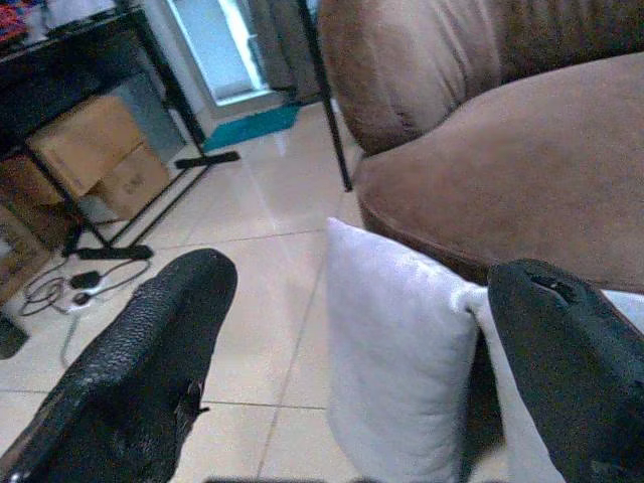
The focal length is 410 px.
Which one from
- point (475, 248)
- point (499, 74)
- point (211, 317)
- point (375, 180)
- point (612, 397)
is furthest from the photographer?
point (499, 74)

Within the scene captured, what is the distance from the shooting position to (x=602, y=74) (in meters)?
0.637

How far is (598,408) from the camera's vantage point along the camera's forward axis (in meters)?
0.063

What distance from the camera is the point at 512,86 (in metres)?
0.729

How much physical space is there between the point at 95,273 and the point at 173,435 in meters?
1.415

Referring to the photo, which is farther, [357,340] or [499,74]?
[499,74]

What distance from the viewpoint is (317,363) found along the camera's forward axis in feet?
2.830

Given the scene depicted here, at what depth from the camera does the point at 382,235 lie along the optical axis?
612mm

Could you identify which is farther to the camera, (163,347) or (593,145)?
(593,145)

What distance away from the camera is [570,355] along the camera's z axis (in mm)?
70

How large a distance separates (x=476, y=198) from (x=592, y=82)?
31.8 cm

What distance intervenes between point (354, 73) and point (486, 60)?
285mm

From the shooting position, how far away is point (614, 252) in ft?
1.279

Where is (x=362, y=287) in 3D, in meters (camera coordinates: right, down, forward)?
(0.043, 0.055, 0.506)

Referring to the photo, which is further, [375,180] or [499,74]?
[499,74]

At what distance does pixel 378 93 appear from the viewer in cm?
62.1

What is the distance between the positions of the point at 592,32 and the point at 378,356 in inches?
26.18

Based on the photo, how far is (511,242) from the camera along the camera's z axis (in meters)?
0.442

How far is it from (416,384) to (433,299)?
10.9 centimetres

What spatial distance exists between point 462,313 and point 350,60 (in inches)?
15.93

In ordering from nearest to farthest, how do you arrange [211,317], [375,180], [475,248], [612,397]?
[612,397] < [211,317] < [475,248] < [375,180]

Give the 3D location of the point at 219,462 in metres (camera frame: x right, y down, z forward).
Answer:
(-0.200, 0.408, 0.757)

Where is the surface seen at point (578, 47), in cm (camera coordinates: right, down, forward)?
(44.0, -34.2, 71.9)
